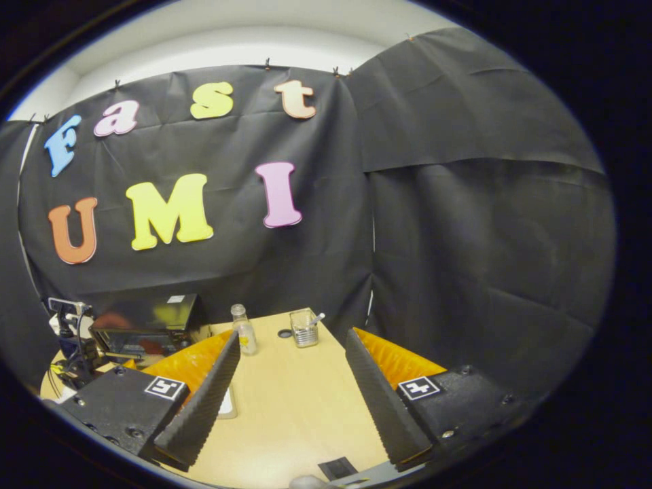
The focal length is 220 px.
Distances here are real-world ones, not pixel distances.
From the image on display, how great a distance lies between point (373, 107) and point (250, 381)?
1.322 metres

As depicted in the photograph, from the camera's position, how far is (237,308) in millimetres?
551

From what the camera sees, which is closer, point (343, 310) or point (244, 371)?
point (244, 371)

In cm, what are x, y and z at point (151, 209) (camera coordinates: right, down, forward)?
(-69.5, -17.3, 66.3)

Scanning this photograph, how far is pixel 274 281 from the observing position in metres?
0.933

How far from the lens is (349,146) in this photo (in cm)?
98.5

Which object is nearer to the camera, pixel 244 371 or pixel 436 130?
pixel 244 371

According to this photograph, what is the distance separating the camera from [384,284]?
1.069 metres

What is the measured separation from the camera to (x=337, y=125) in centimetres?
95.9

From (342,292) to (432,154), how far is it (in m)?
0.836

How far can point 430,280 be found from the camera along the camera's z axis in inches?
32.11

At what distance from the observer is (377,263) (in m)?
1.104

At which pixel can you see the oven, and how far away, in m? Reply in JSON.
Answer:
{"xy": [146, 320], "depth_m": 0.395}

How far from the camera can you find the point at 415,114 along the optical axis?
2.248 ft

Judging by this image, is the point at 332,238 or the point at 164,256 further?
the point at 332,238

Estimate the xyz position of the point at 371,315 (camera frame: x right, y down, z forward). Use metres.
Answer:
(0.277, 0.463, 1.194)

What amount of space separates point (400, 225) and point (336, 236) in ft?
1.000

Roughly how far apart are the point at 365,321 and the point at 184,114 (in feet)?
5.123
